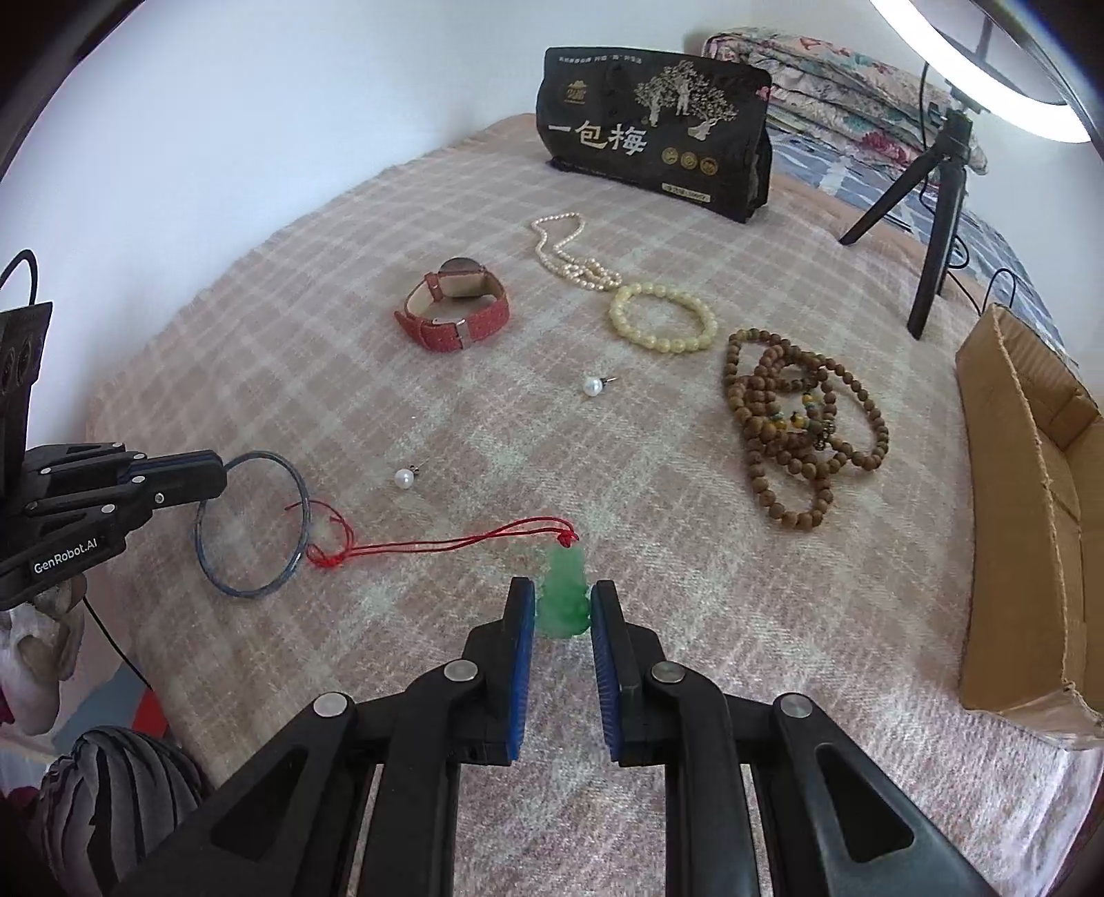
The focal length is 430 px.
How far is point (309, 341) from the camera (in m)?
0.23
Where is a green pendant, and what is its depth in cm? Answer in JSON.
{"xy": [565, 596], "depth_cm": 12.3}
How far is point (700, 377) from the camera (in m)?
0.19
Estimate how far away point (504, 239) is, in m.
0.27
